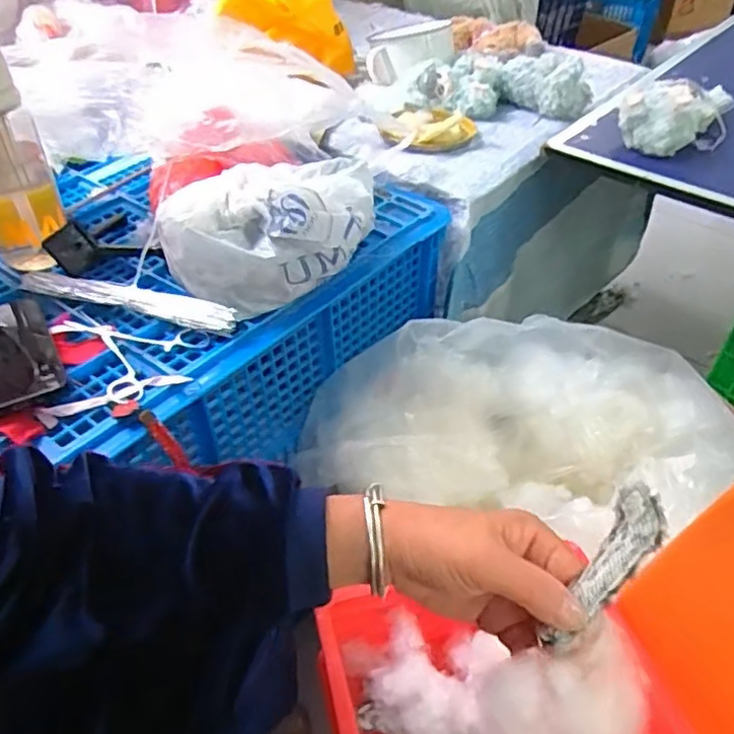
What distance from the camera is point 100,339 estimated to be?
60.7cm

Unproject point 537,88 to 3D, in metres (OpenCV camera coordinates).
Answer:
(0.268, -0.437, 0.998)

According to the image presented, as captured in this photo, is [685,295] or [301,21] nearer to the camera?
[301,21]

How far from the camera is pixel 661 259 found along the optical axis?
5.202ft

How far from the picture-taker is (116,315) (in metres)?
0.648

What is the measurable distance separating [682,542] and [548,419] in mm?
285

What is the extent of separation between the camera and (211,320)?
61.0cm

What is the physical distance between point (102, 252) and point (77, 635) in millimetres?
464

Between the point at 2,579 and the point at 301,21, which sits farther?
the point at 301,21

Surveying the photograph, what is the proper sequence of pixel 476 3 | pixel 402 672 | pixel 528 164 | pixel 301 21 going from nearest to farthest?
pixel 402 672 → pixel 528 164 → pixel 301 21 → pixel 476 3

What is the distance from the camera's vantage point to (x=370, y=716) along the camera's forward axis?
1.734ft

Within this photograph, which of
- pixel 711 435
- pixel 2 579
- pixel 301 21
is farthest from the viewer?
pixel 301 21

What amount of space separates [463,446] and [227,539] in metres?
0.388

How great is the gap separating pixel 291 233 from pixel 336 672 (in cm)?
38.4

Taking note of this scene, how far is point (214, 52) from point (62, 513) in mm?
696

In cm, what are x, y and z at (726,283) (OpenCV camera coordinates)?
(90.6, -21.1, 160.2)

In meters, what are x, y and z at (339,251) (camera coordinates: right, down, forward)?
(-0.028, -0.116, 0.641)

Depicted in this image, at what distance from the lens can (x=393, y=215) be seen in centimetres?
78.3

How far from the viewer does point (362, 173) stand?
0.691 meters

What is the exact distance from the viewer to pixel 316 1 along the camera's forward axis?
985 millimetres

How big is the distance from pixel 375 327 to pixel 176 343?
269 mm

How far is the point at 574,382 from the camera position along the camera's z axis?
772mm

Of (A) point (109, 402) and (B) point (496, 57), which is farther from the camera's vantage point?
(B) point (496, 57)
